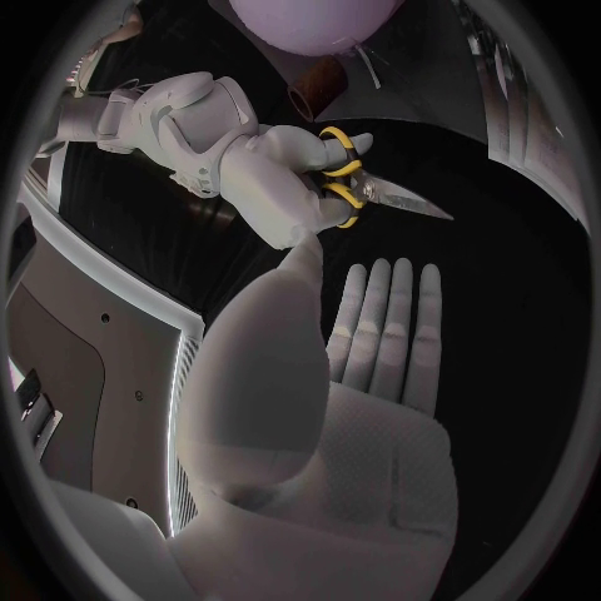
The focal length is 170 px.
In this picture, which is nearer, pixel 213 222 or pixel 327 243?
pixel 327 243

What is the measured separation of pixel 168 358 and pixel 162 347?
92 mm

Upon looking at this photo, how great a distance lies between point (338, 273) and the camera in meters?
0.597

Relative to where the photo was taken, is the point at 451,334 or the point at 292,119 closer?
the point at 451,334

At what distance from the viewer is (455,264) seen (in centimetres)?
33.8

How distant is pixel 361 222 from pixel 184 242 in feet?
4.209

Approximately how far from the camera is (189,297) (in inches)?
55.24

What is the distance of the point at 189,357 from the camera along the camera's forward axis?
1.225 m

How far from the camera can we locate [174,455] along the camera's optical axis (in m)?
0.783

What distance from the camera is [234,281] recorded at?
1.267m

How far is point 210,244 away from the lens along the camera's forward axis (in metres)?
1.225

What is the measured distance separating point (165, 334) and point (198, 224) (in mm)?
778

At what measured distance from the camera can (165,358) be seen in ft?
3.491

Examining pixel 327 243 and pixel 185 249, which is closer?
pixel 327 243

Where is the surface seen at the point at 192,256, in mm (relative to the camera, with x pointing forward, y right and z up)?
(1215, -910, 295)

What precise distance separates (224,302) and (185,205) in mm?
670

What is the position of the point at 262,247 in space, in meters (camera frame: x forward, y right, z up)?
(1.109, -0.272, 0.289)
